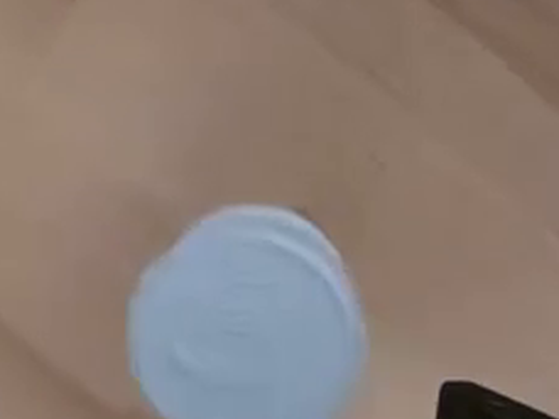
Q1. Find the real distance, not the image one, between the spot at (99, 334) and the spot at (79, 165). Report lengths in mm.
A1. Straight line: 39 millimetres.

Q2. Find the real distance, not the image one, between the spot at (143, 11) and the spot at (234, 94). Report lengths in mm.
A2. Straight line: 27 millimetres.

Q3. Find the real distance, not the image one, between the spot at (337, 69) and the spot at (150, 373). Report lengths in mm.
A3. Straight line: 88 millimetres.

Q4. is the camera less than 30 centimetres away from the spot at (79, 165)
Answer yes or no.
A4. Yes.

